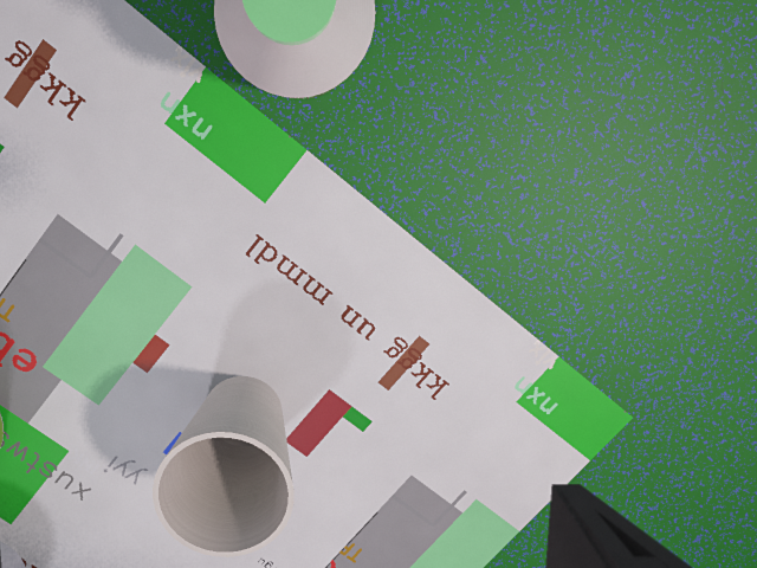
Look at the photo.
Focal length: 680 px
Question: How much further along its pointing direction must the tool tip go to reach the level of the bottle at (x=295, y=27)?
A) 12.0 cm
B) 8.1 cm
Answer: A) 12.0 cm

Question: Does the extended centerline of the gripper come within 4.8 cm of the bottle at (x=295, y=27)?
A) No
B) Yes
Answer: A) No

Question: Find: distance between gripper tips and the surface at (x=424, y=481).
A) 8.9 cm
B) 18.1 cm
C) 4.4 cm
D) 37.0 cm
Answer: D) 37.0 cm

Question: From the tips of the fingers, how far forward along the approach axis is the cup at (x=228, y=475)?
A) 45.7 cm
B) 28.6 cm
C) 73.1 cm
D) 17.9 cm
Answer: B) 28.6 cm

